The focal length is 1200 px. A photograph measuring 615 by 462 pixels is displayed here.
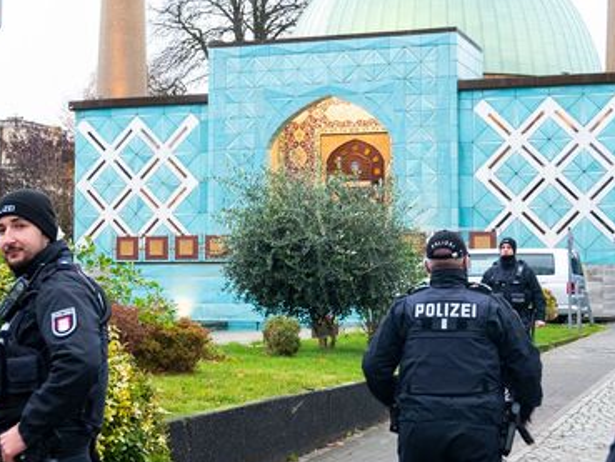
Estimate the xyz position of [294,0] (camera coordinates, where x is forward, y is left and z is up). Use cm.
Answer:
(5235, 57, 976)

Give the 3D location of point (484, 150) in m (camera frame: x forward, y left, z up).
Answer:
(39.87, -5.82, 2.60)

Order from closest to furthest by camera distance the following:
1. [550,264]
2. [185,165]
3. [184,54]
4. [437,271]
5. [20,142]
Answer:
[437,271] → [550,264] → [185,165] → [184,54] → [20,142]

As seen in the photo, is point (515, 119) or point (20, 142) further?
point (20, 142)

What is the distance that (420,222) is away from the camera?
39639 mm

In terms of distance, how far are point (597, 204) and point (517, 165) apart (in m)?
2.87

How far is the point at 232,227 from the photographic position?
20681 millimetres

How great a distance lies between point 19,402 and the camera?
13.1ft

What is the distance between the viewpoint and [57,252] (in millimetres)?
4132

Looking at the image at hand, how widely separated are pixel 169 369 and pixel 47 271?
1018cm

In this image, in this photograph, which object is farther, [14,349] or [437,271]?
[437,271]

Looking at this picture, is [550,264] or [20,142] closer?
[550,264]

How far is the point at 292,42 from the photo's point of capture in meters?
42.0

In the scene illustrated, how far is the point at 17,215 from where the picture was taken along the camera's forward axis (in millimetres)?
4132

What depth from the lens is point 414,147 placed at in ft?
132

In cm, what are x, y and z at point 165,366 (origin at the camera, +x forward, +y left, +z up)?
(1404, 167, -159)

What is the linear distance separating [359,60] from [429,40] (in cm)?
247

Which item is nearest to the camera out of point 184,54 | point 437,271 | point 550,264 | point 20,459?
point 20,459

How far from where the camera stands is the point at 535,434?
1282 cm

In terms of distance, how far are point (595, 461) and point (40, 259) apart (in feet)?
26.6

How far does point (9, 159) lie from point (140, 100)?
2370 cm

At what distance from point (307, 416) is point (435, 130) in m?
29.2

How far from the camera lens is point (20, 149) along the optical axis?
62960 mm
